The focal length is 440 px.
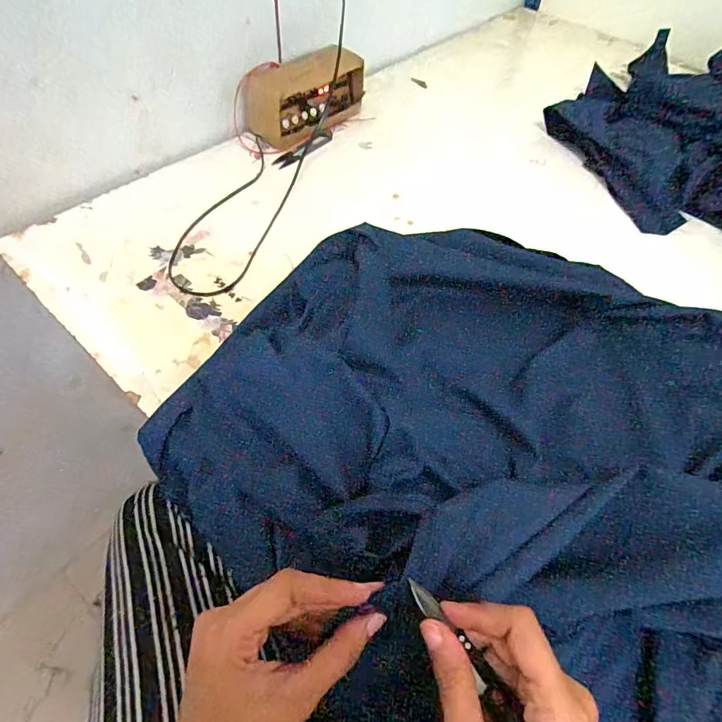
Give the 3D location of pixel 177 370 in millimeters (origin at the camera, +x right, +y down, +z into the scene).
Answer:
(-182, 9, 435)

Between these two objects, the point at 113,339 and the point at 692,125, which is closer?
the point at 113,339

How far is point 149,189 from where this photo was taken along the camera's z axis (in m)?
0.57

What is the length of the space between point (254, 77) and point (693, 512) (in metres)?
0.72

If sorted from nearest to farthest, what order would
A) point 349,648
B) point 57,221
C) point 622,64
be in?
point 349,648
point 57,221
point 622,64

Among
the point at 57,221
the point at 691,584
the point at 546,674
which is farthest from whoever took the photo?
the point at 57,221

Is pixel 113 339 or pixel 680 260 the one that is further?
pixel 680 260

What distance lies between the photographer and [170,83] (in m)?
0.55

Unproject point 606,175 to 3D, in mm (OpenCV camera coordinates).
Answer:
(366, -276, 653)

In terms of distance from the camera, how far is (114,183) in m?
0.58

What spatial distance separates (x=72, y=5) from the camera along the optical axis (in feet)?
1.49

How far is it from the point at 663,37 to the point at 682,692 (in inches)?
42.62

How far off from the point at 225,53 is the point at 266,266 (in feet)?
1.00

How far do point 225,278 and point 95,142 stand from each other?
0.25 m

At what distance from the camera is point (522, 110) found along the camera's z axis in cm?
75.3

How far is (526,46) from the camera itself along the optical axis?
902 mm

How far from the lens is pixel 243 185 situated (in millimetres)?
596

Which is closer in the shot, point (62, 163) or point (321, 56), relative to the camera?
point (62, 163)

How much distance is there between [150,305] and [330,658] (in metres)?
0.39

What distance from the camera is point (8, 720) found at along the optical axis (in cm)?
84.8

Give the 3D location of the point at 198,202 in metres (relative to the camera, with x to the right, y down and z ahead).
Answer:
(-0.209, -0.205, 0.564)

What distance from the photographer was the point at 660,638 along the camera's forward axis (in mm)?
317

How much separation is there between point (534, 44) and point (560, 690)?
1.10m
